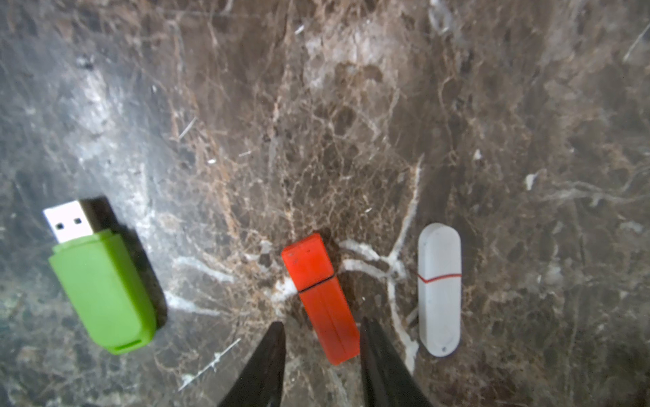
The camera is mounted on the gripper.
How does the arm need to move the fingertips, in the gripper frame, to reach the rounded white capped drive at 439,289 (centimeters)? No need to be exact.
Right: 5 cm, up: 1 cm, forward: 1 cm.

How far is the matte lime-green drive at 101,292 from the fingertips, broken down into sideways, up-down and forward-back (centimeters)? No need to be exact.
Left: 8 cm, up: 3 cm, back: 0 cm.

